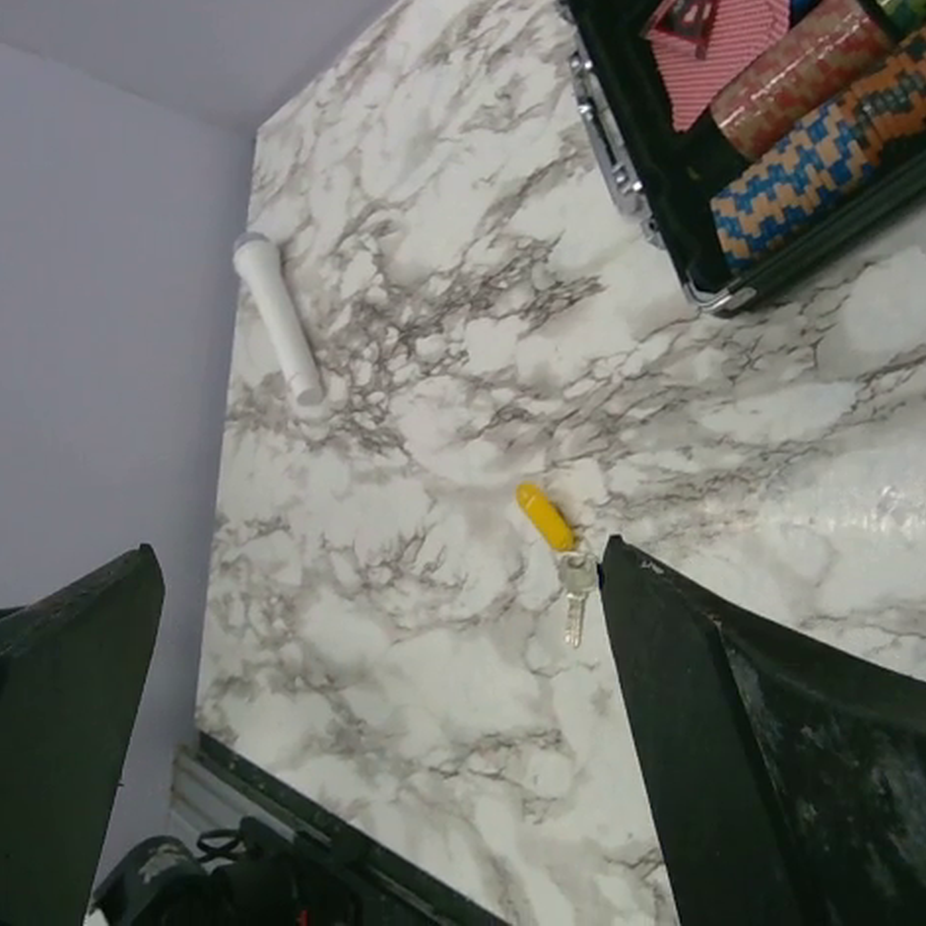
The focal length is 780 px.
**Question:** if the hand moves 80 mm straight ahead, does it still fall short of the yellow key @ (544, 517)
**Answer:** Yes

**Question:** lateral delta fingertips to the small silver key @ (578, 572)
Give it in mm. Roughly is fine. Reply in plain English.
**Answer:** Estimate: 103 mm to the right.

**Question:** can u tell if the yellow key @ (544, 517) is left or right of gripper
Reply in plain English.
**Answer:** right

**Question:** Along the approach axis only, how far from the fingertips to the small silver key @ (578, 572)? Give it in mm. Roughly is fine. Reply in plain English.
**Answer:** I'd say 155 mm.

